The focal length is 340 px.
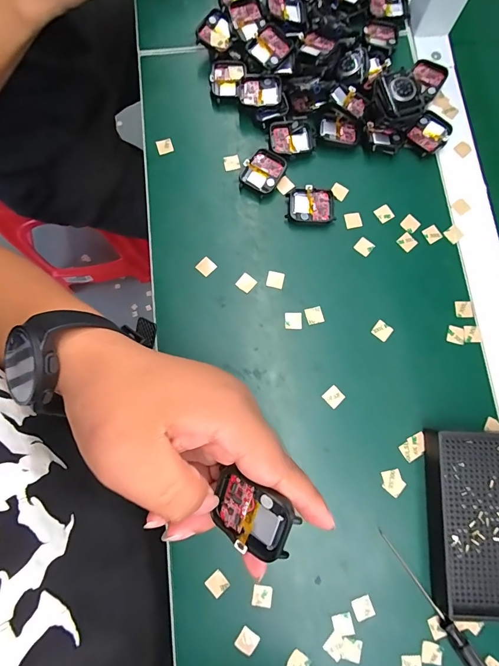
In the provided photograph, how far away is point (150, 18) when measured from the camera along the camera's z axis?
1.310 feet

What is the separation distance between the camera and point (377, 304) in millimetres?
326

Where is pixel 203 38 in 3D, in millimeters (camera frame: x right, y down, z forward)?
(-47, -306, 358)

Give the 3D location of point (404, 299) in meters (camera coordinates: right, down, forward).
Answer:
(0.148, -0.032, 0.327)

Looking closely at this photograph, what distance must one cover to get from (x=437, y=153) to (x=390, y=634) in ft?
1.43

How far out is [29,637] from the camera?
0.575 ft

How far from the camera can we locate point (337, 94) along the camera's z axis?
347 mm

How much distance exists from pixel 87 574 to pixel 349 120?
17.59 inches

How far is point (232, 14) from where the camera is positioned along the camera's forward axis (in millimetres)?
350

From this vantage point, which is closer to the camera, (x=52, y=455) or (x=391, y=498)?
(x=52, y=455)

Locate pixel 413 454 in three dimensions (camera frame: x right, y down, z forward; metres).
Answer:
(0.143, 0.106, 0.300)

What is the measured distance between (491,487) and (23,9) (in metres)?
0.59

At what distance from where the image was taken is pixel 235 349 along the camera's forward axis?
0.32 metres

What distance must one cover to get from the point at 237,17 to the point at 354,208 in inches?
9.01

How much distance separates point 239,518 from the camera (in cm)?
18.2

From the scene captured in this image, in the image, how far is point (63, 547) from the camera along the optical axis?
204 millimetres

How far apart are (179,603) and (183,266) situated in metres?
0.29

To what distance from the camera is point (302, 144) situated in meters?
0.35

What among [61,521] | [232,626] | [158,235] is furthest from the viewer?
[158,235]

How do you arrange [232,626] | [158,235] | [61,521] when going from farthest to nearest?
[158,235], [232,626], [61,521]

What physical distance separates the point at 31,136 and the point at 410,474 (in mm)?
648

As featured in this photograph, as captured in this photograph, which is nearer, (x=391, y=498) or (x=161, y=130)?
(x=391, y=498)
